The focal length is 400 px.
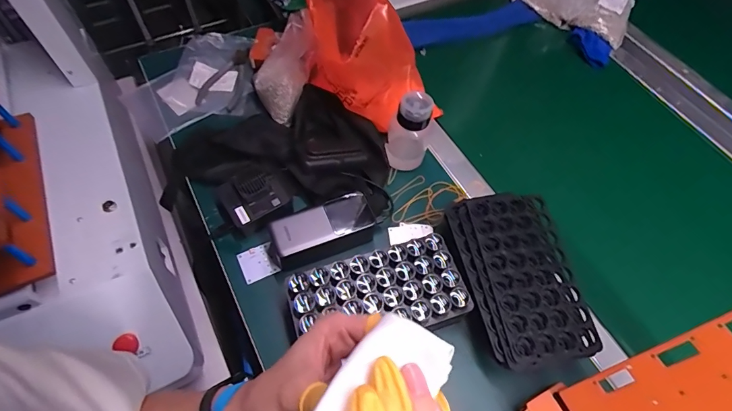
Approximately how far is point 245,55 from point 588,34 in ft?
2.08

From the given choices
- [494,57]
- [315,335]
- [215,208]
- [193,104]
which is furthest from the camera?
[494,57]

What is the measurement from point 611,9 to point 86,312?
988 millimetres

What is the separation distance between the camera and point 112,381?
14.09 inches

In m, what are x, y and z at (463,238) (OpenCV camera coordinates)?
(0.119, 0.041, 0.491)

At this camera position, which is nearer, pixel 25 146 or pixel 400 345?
pixel 400 345

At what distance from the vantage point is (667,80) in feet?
2.40

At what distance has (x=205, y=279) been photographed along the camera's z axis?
1.981 ft

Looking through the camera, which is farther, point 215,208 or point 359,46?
point 215,208

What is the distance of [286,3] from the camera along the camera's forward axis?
66.3 centimetres

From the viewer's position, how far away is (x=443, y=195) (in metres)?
0.59

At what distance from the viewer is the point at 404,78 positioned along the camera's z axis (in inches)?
23.80

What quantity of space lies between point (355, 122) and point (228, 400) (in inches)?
17.27

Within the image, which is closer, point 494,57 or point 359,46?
point 359,46

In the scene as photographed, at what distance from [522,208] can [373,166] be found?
0.21 metres

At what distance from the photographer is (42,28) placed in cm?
58.0

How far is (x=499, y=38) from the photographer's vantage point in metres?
1.01

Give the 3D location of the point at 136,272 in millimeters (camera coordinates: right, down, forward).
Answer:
(-290, 85, 508)

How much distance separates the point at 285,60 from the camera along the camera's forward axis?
0.58m

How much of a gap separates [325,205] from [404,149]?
0.16 metres

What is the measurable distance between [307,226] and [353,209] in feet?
0.20

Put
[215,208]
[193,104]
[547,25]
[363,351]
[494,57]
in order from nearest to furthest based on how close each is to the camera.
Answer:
[363,351] < [215,208] < [193,104] < [547,25] < [494,57]

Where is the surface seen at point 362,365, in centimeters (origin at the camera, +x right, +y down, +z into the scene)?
(-0.2, 8.0, 20.1)
